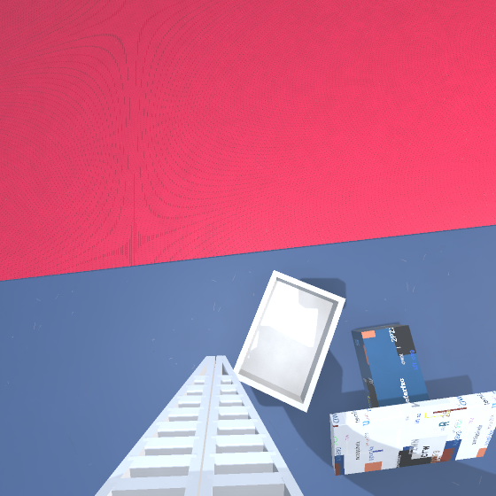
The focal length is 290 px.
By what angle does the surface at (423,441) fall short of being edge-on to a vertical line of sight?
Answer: 47°.
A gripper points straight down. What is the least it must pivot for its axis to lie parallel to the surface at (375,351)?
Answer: 90°.
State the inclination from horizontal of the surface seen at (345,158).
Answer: 0°.
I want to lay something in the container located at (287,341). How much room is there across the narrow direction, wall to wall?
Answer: 0.07m.
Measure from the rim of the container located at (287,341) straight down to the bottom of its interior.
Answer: 0.03m.
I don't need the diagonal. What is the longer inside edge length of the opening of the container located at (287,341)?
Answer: 0.11m.
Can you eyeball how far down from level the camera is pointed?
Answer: 76°.
